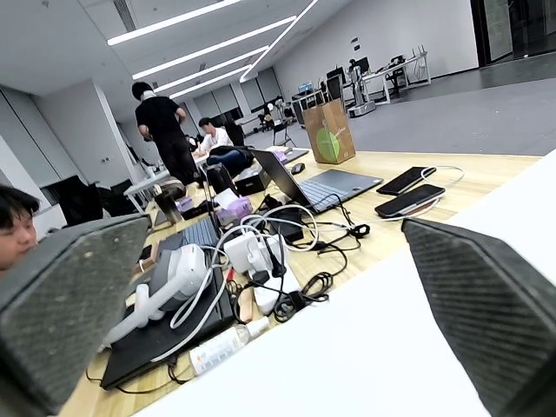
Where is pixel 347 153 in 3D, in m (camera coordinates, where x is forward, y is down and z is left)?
(1.224, -0.292, -0.326)

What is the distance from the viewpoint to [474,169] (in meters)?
0.69

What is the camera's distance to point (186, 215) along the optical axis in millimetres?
1320

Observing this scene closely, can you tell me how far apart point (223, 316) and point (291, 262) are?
20.4cm

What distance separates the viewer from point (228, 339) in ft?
1.47

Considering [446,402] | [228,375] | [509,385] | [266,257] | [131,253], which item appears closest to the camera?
[509,385]

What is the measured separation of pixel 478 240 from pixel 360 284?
17.58 inches

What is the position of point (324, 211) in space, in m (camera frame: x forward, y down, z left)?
(0.814, -0.014, -0.147)

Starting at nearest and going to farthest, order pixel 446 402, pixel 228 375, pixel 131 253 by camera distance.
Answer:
pixel 131 253 < pixel 446 402 < pixel 228 375

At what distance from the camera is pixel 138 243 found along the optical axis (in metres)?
0.08

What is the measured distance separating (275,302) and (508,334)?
473 millimetres

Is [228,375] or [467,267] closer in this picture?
[467,267]

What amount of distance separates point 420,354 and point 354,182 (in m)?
0.66

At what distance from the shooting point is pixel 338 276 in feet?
1.75

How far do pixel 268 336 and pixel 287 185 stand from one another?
1.716 feet

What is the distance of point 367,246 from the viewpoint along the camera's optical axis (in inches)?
23.14

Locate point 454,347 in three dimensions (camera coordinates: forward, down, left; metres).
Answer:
(0.066, 0.033, -0.045)

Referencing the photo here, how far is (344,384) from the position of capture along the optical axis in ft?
1.11

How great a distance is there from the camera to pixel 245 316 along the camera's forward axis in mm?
521

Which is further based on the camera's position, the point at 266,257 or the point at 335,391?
the point at 266,257

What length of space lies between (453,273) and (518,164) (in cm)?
80.2

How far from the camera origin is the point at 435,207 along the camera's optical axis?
0.62 m

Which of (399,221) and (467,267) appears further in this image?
(399,221)
